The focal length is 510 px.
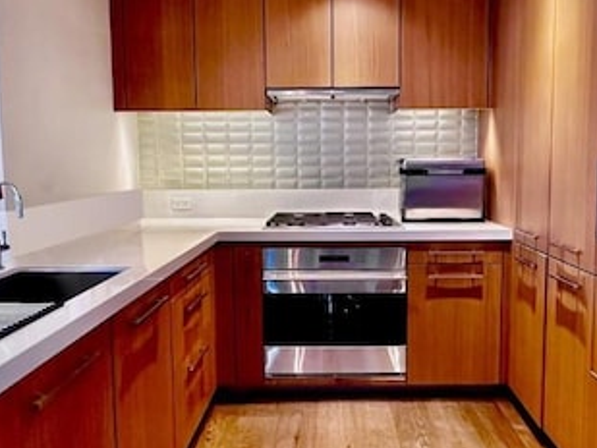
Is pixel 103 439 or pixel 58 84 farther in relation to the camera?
pixel 58 84

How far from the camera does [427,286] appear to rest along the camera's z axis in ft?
8.30

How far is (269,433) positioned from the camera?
7.77ft

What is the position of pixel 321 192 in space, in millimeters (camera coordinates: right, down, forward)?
(147, -200, 3071)

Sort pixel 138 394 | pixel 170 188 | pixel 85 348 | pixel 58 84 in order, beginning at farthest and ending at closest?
pixel 170 188
pixel 58 84
pixel 138 394
pixel 85 348

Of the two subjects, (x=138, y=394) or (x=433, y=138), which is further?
(x=433, y=138)

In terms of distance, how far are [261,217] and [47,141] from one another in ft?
4.13

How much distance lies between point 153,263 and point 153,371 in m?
0.34

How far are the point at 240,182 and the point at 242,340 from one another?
97 cm

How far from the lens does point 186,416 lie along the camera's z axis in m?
2.07

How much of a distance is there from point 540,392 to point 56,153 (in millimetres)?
2273

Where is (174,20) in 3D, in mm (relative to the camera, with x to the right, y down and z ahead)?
(-655, -1099, 2738)

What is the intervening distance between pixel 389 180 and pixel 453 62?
0.76 meters

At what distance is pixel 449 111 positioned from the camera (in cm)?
295

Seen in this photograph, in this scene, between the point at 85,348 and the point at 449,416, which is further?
the point at 449,416

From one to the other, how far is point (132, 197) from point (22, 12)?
1201 millimetres

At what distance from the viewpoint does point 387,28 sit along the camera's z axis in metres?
2.68

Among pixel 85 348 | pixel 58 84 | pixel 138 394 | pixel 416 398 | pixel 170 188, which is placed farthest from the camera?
pixel 170 188

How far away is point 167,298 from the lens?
1.80 metres

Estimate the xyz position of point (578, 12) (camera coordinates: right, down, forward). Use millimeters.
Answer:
(983, -743, 1717)

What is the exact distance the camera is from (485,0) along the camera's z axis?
2619 mm

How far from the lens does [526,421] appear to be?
236 centimetres

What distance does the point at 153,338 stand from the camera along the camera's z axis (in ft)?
5.51
